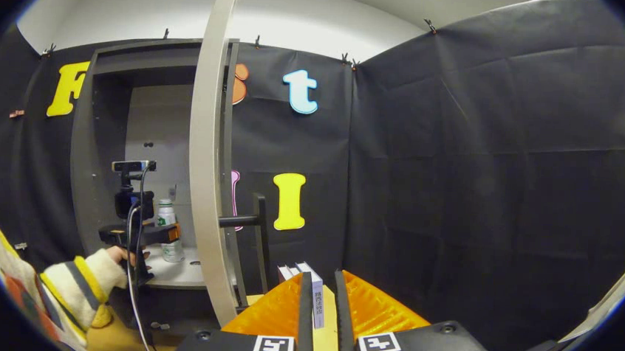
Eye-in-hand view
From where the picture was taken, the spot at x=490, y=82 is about 51.7 cm away.
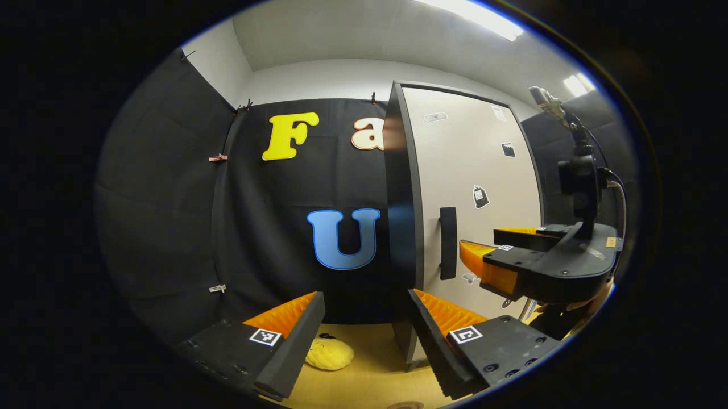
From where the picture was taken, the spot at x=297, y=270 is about 73.2 cm away.
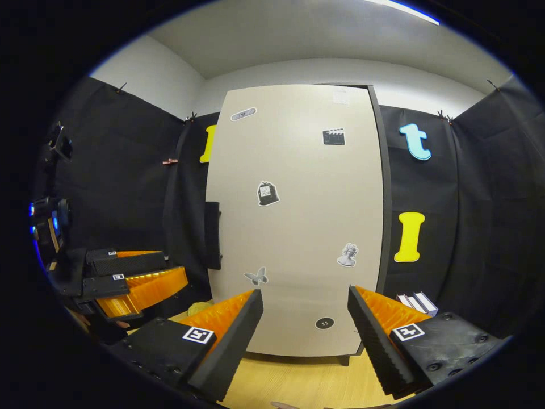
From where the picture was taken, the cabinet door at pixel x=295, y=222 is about 31.0 cm away.
